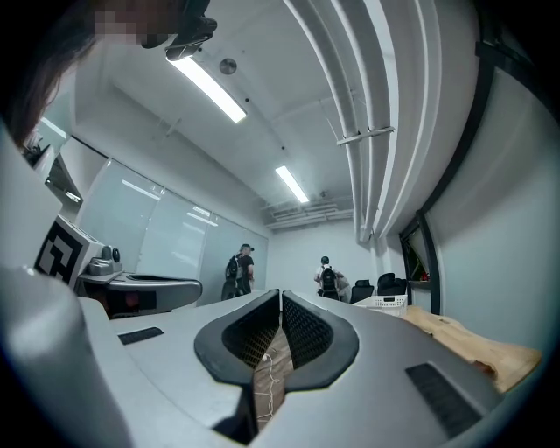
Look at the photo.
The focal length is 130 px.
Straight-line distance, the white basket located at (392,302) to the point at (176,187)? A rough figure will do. 3.4 m
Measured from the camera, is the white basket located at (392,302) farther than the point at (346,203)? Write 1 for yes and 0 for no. 0
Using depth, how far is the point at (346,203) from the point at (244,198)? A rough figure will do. 2.9 m
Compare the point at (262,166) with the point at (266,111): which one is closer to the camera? the point at (266,111)
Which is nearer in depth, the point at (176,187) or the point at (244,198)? the point at (176,187)
